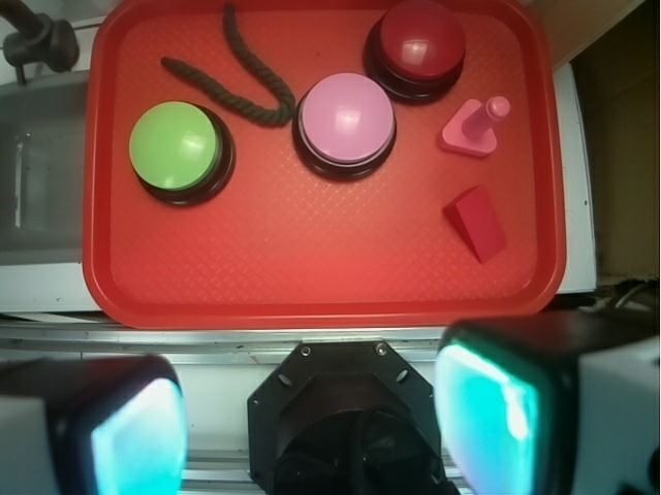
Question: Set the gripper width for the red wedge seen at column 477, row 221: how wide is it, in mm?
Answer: Close to 36 mm.

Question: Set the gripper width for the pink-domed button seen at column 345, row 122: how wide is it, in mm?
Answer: Close to 73 mm.

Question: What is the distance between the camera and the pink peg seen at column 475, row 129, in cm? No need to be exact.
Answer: Estimated at 27 cm.

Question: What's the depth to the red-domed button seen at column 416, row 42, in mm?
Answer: Close to 258 mm.

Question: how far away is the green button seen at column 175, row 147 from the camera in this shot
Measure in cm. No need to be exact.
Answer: Depth: 25 cm.

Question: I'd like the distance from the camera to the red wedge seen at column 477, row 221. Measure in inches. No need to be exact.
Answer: 11 in.

